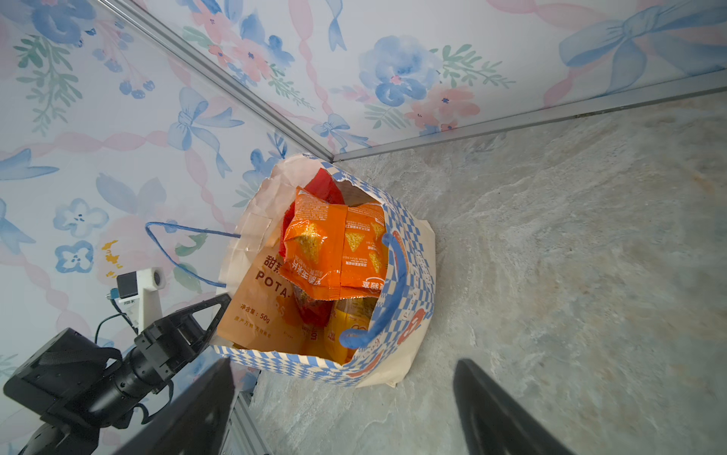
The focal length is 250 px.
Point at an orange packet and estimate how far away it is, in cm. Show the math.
Location: (364, 262)
Edge pixels: (362, 296), (367, 203)
Size in the image = √((367 − 362)² + (296 − 203)²) = 93 px
Actual size ≈ 10.1 cm
Distance = focal length × actual size / size in the image = 250 × 10.1 / 93 = 27.2 cm
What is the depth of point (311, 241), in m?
0.286
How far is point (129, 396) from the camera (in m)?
0.324
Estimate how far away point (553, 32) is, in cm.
32.1
